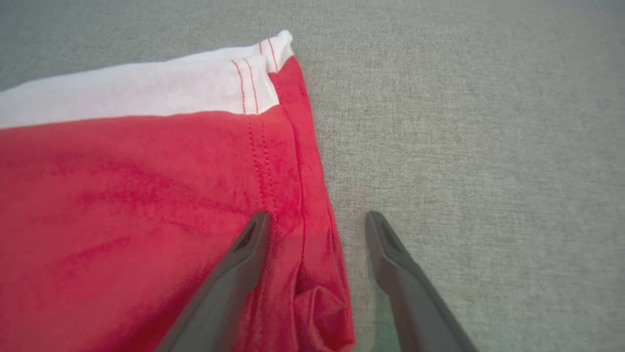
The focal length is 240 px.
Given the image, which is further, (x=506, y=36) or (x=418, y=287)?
(x=506, y=36)

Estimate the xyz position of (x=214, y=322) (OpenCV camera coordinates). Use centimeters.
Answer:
(-2.5, 3.2, 6.0)

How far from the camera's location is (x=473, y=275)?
85 mm

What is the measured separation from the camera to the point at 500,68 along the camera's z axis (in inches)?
4.53

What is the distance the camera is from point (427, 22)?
5.00 inches

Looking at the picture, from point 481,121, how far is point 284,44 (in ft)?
0.336

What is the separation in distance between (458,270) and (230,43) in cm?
15.7

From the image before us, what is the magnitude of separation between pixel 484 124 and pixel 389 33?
68 mm

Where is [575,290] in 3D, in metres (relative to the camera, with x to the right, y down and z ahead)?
(0.094, 0.034, 0.082)

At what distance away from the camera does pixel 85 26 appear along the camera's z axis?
144 mm

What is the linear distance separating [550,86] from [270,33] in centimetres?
14.5

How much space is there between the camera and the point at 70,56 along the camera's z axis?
0.444 feet

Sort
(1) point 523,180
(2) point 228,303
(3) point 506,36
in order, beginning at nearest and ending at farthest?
(2) point 228,303 → (1) point 523,180 → (3) point 506,36

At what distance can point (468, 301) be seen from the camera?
82 millimetres

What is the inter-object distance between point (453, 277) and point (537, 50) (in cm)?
12.9

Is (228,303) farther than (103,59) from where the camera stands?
No

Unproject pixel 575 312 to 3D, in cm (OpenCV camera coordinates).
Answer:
(9.2, 4.1, 8.0)

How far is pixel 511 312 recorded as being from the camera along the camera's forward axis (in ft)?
0.264

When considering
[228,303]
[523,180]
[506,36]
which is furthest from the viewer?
[506,36]

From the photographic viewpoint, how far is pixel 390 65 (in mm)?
119

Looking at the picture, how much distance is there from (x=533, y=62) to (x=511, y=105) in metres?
0.033

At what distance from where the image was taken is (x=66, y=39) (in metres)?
0.140

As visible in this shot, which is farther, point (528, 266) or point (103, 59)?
point (103, 59)
